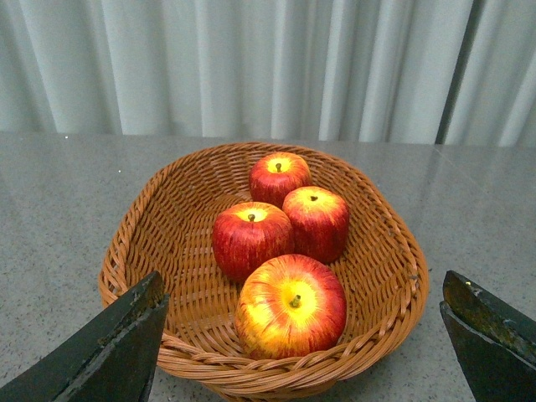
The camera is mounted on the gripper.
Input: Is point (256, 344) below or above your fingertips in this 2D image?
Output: Below
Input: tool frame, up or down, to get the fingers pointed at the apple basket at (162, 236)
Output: Down
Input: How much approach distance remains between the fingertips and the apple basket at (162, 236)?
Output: 186 millimetres
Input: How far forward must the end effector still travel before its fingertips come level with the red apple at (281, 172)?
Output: 247 millimetres
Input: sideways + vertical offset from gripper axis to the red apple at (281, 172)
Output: Right 7 millimetres, down 77 millimetres
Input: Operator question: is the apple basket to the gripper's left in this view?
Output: Yep
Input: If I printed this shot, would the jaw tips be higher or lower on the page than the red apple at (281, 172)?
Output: Lower
